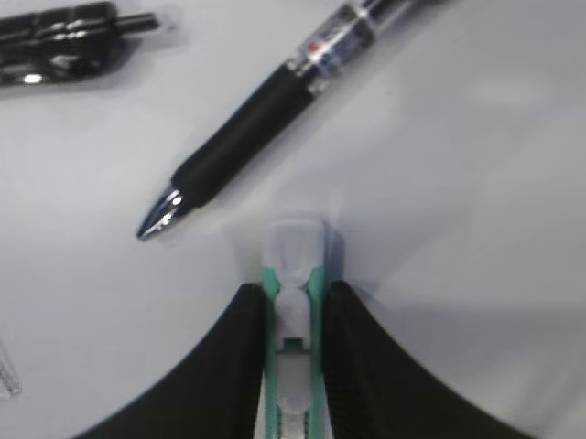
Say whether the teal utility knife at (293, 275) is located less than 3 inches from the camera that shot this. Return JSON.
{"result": false}
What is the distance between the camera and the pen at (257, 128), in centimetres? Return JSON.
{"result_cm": 10.4}
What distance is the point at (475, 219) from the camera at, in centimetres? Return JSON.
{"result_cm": 11.8}
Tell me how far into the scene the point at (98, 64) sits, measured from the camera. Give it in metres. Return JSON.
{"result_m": 0.103}
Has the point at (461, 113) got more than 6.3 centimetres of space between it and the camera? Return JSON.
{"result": true}
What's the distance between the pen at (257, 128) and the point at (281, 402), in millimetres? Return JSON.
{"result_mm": 66}
